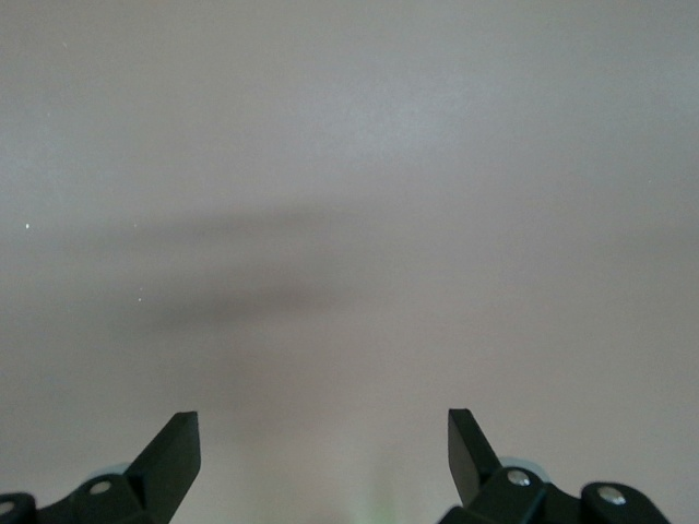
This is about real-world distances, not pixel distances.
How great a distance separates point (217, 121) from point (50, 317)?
0.343 m

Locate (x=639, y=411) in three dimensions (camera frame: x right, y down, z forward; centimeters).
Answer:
(43.1, 22.2, 62.9)

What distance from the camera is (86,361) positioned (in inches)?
22.56

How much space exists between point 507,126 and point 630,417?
47.5 cm

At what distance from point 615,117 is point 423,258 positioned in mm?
298

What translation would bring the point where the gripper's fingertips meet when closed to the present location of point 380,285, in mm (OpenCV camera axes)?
(49, -31, 402)

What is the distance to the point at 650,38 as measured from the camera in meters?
0.506

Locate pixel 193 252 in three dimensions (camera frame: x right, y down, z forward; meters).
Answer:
(-0.204, -0.014, 0.545)

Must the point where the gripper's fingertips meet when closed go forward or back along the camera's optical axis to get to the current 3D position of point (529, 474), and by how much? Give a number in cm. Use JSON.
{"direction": "back", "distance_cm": 5.7}

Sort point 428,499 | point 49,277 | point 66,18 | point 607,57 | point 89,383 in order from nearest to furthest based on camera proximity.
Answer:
1. point 66,18
2. point 607,57
3. point 49,277
4. point 89,383
5. point 428,499

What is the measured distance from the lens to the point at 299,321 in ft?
1.879

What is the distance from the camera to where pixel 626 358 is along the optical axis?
60.7 cm

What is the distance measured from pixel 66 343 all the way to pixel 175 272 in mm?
184

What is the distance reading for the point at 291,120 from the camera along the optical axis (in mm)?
511

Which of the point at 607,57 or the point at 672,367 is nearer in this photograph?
the point at 607,57

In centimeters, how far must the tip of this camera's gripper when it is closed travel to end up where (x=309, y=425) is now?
48.2

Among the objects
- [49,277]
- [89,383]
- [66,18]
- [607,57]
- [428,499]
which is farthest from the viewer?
[428,499]

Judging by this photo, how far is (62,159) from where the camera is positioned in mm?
510

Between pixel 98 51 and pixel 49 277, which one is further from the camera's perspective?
pixel 49 277

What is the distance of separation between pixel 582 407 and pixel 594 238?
0.256 m

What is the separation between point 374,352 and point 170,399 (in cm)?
29.3

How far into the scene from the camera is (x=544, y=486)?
0.332 feet

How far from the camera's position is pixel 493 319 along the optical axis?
584 millimetres

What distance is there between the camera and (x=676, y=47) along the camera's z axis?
1.673 feet

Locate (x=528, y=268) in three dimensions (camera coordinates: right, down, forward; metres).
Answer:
(0.237, 0.006, 0.568)

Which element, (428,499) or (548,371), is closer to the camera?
(548,371)

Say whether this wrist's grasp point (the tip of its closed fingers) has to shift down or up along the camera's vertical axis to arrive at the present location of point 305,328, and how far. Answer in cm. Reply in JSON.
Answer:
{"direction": "down", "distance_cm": 2.8}
